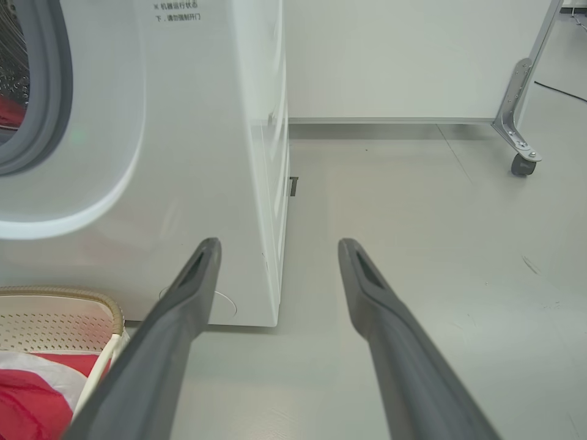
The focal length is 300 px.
What distance separates pixel x=233, y=38 from the camera?
A: 17.6cm
B: 36.6cm
C: 76.0cm
=> A
I want to know how far pixel x=295, y=408 is from the camera.
A: 22.5cm
B: 64.2cm
C: 38.0cm
D: 13.3cm
=> C
Compute the norm of the vector from pixel x=470, y=102 to the washing machine at pixel x=193, y=122.
A: 24.2cm
B: 145.9cm
C: 44.1cm
D: 80.2cm
=> D
I need to know which is nearer the camera, the washing machine at pixel x=193, y=122 or pixel x=470, y=102.
A: pixel x=470, y=102
B: the washing machine at pixel x=193, y=122
=> B
What's the distance from my viewpoint to pixel x=247, y=245?
A: 20.5cm
B: 30.5cm
C: 67.8cm
D: 45.5cm
=> B
